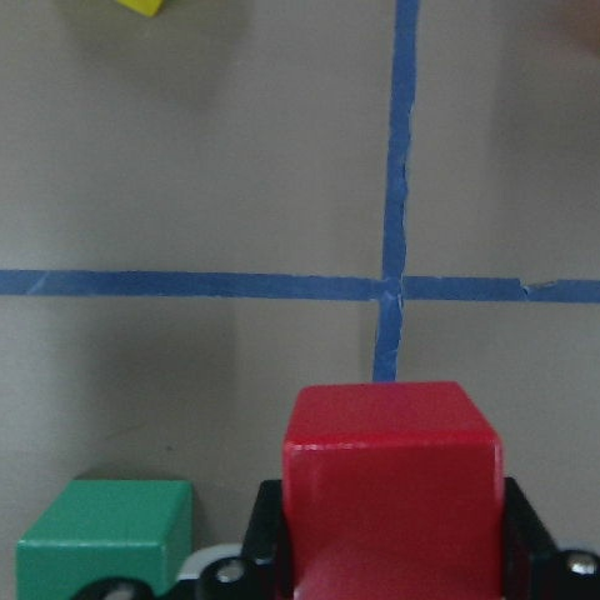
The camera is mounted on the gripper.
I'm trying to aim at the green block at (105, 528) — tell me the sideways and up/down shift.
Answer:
0.093 meters to the left and 0.024 meters down.
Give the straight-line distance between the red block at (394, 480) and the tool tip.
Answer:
0.039 meters.
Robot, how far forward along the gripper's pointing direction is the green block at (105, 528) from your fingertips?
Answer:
0.035 meters.
